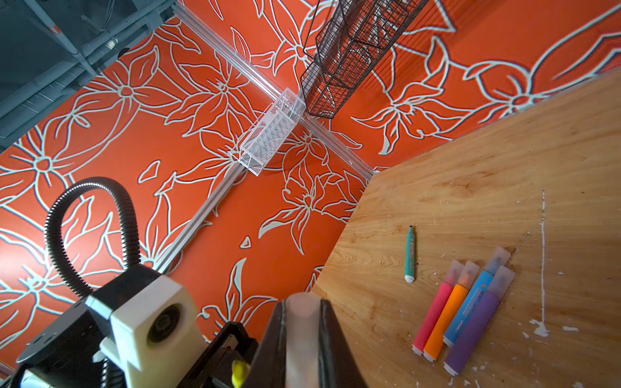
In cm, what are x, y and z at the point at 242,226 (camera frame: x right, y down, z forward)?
(-20.4, 12.4, 73.2)

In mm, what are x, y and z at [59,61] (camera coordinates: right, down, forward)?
(-2032, -985, 1804)

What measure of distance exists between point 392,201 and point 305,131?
16.98 inches

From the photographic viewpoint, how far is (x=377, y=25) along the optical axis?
46.3 centimetres

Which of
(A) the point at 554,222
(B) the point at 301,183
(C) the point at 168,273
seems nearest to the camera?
(A) the point at 554,222

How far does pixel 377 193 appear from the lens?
28.44 inches

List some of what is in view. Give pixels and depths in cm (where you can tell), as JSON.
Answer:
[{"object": "green pen", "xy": [411, 255], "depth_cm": 40.7}, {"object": "clear pen cap", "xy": [301, 332]}]

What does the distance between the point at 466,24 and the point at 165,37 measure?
0.906 metres

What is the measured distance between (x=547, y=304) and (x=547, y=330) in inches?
0.99

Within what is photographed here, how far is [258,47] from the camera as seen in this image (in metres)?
0.729

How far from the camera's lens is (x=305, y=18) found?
1.808 feet

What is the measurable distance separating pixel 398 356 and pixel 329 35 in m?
0.607

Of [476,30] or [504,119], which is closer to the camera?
[476,30]

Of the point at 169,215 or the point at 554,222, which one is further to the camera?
the point at 169,215

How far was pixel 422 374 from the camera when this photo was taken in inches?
11.04

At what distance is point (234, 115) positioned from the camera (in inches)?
31.37

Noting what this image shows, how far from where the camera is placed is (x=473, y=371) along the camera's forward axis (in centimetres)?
23.9

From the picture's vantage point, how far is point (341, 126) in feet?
2.635
